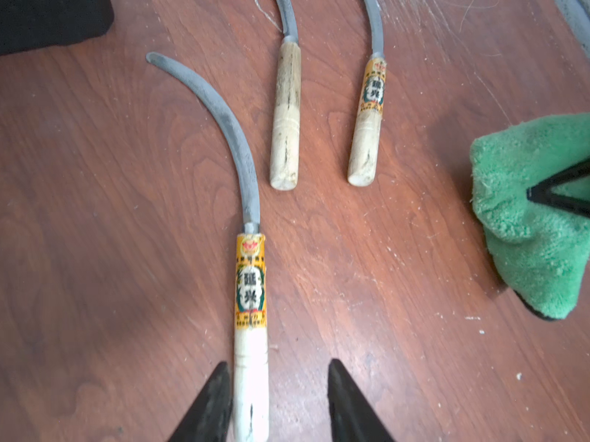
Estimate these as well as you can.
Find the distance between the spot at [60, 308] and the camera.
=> 154 mm
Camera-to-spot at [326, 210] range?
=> 227 mm
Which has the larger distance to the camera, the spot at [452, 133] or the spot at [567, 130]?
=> The spot at [452, 133]
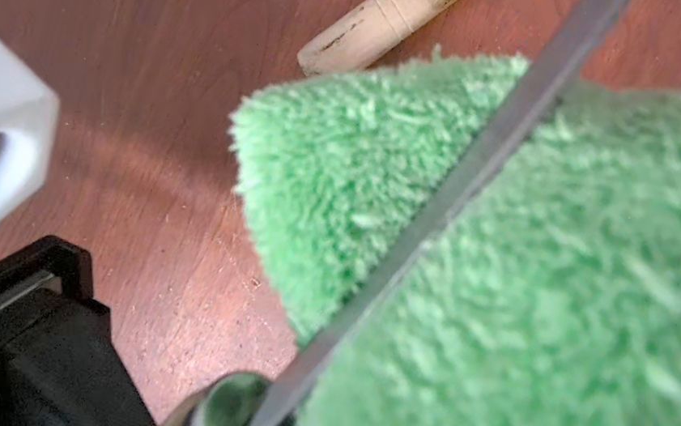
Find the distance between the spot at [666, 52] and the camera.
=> 217 mm
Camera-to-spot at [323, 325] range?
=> 66 mm
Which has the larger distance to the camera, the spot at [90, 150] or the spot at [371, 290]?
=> The spot at [90, 150]
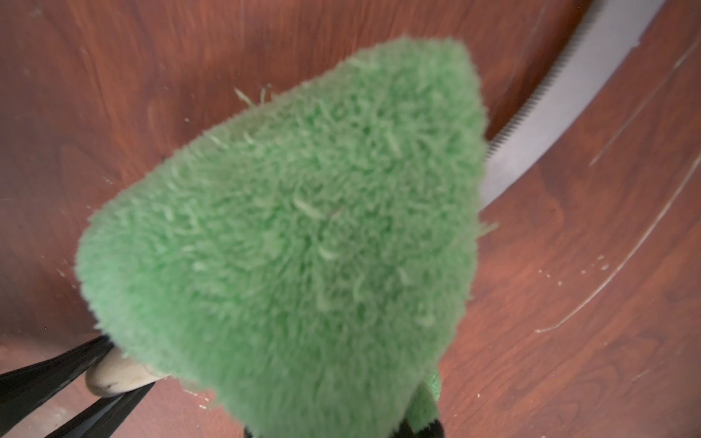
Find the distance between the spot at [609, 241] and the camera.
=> 98 mm
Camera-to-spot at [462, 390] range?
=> 153 mm
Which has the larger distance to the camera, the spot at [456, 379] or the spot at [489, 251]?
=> The spot at [456, 379]
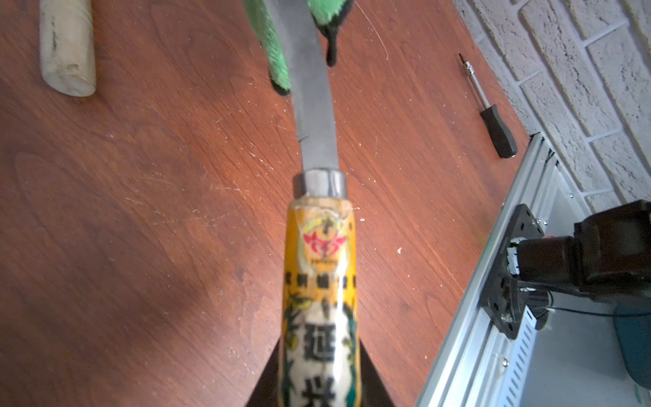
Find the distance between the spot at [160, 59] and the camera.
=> 179 mm
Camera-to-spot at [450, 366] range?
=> 251 mm
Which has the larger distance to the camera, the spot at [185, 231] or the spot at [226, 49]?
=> The spot at [226, 49]
